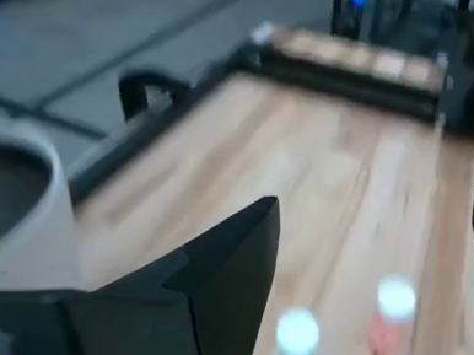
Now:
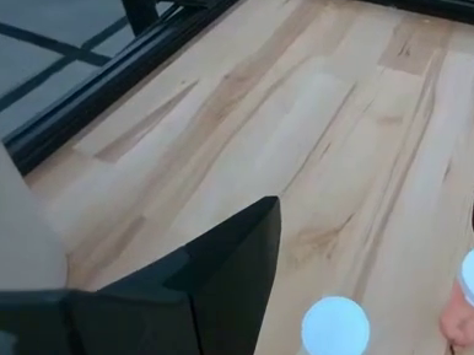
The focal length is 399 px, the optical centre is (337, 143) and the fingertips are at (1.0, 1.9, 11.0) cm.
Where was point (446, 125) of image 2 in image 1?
[377, 197]
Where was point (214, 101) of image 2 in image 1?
[197, 176]
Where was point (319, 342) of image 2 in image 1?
[292, 338]
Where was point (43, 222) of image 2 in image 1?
[76, 269]
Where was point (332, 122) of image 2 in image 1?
[292, 192]
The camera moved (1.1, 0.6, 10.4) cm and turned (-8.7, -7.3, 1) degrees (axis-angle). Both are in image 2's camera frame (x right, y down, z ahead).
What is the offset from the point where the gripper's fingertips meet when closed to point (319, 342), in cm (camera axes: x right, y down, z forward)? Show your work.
Same point in image 1: (292, 338)
Lens distortion: small
Without the rotation = (292, 338) rotated by (8.7, 7.3, -1) degrees = (347, 267)
Disparity in y = 267 - 342 = -75 px
Pixels from centre = 267 - 143 = 124 px
Depth = (focal length · move down - pixels from centre · move ahead) / disparity = (399 · 0.6 - 124 · 10.4) / (-75) = (239.4 - 1289.6) / (-75) = -1050.2 / (-75) = 14.0 cm
Right of the camera = (x - centre x) · depth / focal length = (319 - 337) · 14.0 / 399 = -0.6 cm
Down from the camera = (y - centre y) · depth / focal length = (342 - 143) · 14.0 / 399 = 7.0 cm
Offset = (right, down, depth) - fingertips = (-0.6, 7.0, 14.0) - (1.0, 1.9, 11.0) = (-1.6, 5.1, 3.0) cm
Would the fingertips close on that exact spot? no
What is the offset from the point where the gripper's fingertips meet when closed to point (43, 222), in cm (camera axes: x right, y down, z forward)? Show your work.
Same point in image 1: (76, 269)
Lens distortion: small
Without the rotation = (76, 269) rotated by (8.7, 7.3, -1) degrees = (152, 202)
Disparity in x = 152 - 43 = 109 px
Pixels from centre = 152 - 337 = -185 px
Depth = (focal length · move right - pixels from centre · move ahead) / disparity = (399 · 1.1 - (-185) · 10.4) / 109 = (438.9 - (-1924)) / 109 = 2362.9 / 109 = 21.7 cm
Right of the camera ≈ -16.2 cm
Down from the camera ≈ 4.4 cm
Offset = (right, down, depth) - fingertips = (-16.2, 4.4, 21.7) - (1.0, 1.9, 11.0) = (-17.2, 2.5, 10.7) cm
Would the fingertips close on that exact spot? no
